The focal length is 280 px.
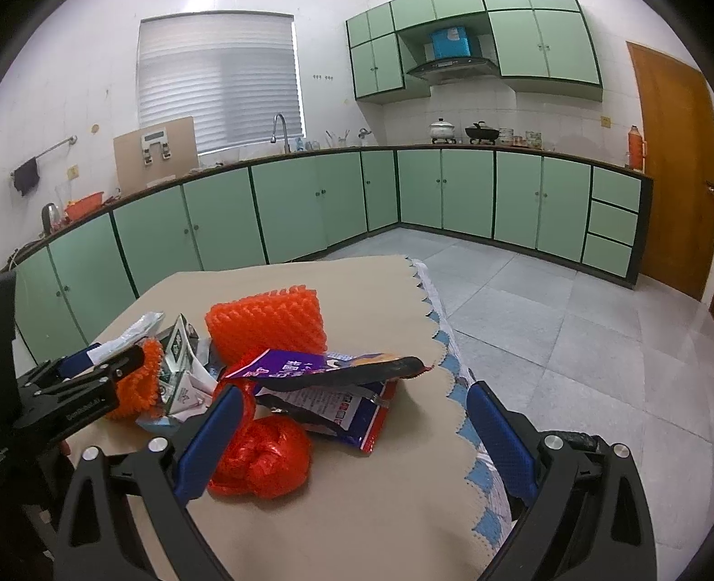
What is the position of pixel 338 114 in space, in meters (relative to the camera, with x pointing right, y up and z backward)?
(-0.182, 1.767, -2.400)

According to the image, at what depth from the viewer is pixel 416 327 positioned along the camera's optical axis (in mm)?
291

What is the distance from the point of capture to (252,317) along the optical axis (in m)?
0.22

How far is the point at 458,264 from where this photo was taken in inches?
68.26

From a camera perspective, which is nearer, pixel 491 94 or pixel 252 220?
pixel 252 220

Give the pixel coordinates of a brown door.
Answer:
(673,167)

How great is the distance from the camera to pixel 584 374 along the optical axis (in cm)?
75.4

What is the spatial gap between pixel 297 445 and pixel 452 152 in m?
2.28

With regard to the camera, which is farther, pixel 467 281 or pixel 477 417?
pixel 467 281

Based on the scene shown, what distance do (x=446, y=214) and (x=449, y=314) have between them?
1.28 m

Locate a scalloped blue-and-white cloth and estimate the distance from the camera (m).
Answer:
(450, 372), 0.228 m

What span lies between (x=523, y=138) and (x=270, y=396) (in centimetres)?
228.7

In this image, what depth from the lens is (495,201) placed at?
1.85 m

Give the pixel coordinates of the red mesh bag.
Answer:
[264, 458]

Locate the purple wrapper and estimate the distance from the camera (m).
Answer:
(287, 363), 0.178 m

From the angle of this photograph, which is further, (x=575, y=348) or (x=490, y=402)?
(x=575, y=348)

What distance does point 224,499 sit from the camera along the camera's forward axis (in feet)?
0.45

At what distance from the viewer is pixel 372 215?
2354 mm

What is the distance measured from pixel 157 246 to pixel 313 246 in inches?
43.17

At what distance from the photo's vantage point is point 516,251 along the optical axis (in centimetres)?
185.9

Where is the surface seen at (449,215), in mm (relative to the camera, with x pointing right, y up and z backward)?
(775, 630, -2200)
